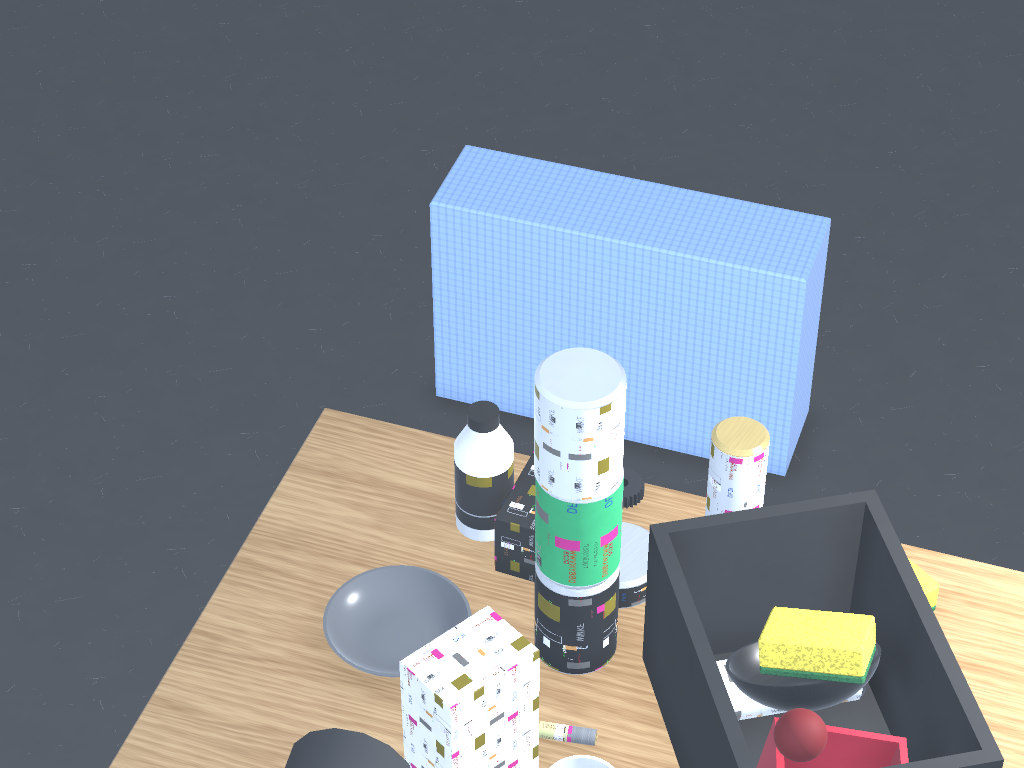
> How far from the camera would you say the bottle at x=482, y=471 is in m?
2.05 metres
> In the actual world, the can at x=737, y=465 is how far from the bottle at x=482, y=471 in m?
0.23 metres
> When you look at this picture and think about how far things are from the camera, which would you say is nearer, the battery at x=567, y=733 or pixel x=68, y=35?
The battery at x=567, y=733
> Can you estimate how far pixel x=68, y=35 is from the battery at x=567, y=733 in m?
2.90 metres
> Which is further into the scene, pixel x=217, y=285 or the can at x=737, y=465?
Pixel x=217, y=285
